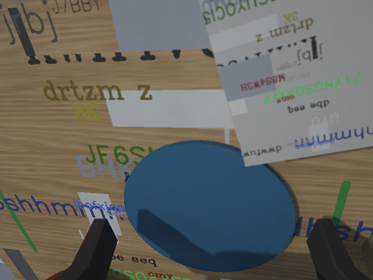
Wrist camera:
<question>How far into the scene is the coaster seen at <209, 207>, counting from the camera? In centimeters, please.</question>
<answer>Roughly 13.6cm from the viewpoint.</answer>
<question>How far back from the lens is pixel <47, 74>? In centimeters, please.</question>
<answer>Depth: 12.5cm.</answer>
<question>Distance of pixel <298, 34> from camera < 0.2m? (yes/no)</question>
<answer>Yes</answer>
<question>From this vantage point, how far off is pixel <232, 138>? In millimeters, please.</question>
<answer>The depth is 117mm.</answer>
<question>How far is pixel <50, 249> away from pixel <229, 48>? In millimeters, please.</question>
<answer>It comes to 211mm.</answer>
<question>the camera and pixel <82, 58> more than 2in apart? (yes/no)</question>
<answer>Yes</answer>
